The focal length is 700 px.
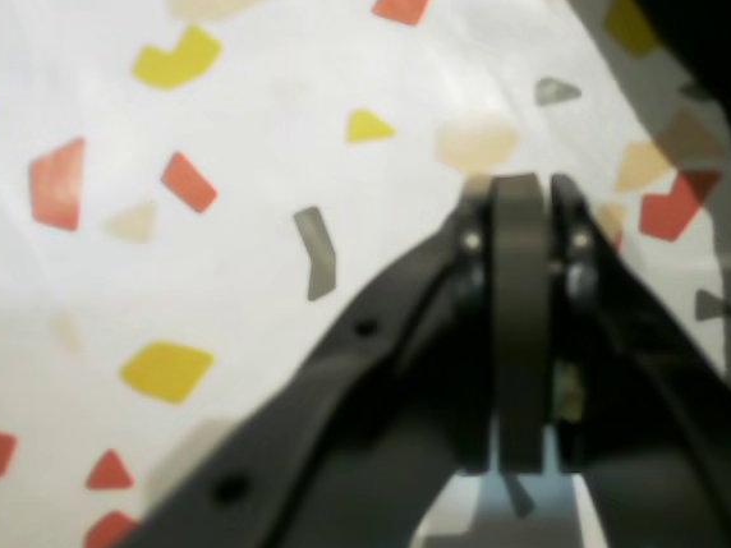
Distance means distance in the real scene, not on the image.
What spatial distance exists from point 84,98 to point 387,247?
0.164 ft

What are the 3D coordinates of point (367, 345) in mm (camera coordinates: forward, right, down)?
(86, 1, 9)

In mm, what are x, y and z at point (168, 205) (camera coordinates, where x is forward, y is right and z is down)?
(113, -29, -10)

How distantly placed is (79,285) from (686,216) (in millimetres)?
96

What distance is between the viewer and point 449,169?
0.360ft

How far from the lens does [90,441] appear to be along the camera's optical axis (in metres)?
0.116

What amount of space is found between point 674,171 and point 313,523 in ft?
0.262

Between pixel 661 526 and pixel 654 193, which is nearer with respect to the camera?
pixel 661 526

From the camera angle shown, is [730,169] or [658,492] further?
[730,169]

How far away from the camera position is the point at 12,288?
11.5 cm

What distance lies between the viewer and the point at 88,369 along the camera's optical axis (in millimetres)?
115

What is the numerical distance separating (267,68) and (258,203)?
0.82 inches

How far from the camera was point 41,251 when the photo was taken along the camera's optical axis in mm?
115

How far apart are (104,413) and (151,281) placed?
2.1 centimetres

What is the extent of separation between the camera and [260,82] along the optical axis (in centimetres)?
11.1

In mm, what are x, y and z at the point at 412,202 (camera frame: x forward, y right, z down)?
(110, 8, -11)

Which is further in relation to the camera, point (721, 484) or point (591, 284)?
point (591, 284)

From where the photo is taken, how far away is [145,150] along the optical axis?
0.114m

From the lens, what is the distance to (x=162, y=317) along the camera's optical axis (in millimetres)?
114

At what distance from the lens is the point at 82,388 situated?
0.378 ft

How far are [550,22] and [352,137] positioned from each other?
0.037m
